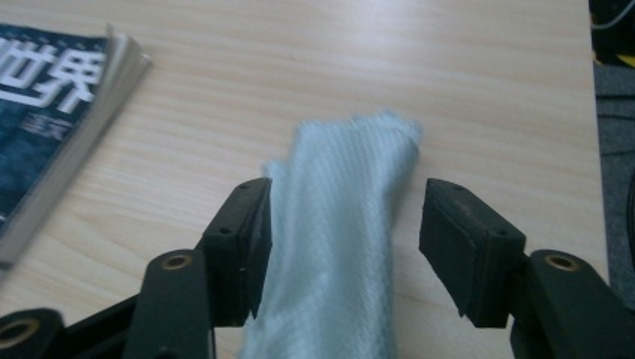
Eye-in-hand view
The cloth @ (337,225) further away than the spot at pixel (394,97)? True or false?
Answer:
False
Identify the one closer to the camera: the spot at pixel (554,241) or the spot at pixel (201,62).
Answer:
The spot at pixel (554,241) is closer.
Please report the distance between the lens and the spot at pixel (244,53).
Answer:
0.193 m from the camera.
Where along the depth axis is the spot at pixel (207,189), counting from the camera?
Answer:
It's 0.156 m away.
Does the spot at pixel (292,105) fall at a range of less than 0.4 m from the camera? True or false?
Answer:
True
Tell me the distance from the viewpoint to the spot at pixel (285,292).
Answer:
Close to 0.125 m.
